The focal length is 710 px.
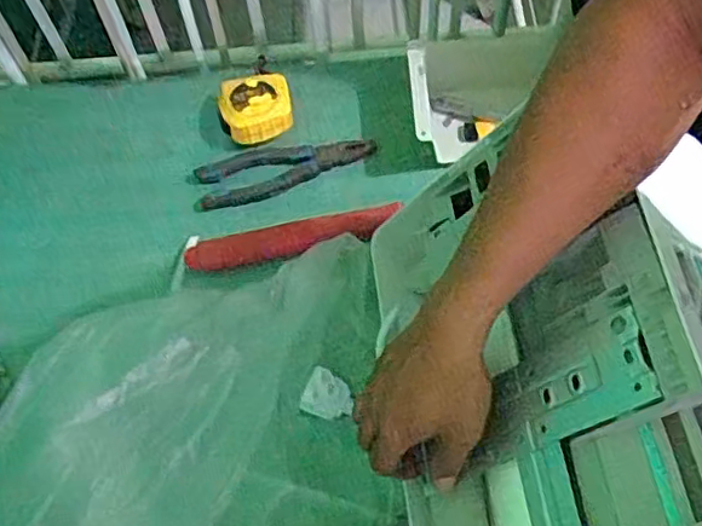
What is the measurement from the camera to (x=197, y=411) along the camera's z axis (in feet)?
1.97

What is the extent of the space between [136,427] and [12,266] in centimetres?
31.9

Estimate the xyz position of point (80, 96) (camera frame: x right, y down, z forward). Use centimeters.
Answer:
(-33.7, -20.8, 90.2)

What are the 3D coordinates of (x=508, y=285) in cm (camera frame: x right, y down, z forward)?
(10.4, 1.5, 46.0)

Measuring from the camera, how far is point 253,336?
0.63 meters

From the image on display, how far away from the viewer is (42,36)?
3.276ft

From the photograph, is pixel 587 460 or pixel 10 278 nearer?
pixel 587 460

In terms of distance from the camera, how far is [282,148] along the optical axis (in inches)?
32.69

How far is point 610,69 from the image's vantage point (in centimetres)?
40.8

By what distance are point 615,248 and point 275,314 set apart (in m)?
0.31

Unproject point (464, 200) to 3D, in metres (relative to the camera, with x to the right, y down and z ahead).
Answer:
(0.100, -0.056, 0.625)

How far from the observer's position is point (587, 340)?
0.46m

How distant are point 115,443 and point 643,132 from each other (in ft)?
1.49

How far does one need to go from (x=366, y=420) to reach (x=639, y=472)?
200 mm

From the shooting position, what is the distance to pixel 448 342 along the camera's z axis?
0.47 metres

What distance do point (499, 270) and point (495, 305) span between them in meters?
0.02

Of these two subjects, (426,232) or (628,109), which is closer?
(628,109)

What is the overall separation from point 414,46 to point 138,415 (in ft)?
1.61

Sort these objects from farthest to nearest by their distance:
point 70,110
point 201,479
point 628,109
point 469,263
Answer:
1. point 70,110
2. point 201,479
3. point 469,263
4. point 628,109

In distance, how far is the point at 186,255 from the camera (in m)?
0.78

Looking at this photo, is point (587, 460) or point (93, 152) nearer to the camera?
point (587, 460)

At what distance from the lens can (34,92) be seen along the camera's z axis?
0.91 m

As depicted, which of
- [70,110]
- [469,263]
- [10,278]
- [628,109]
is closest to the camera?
[628,109]
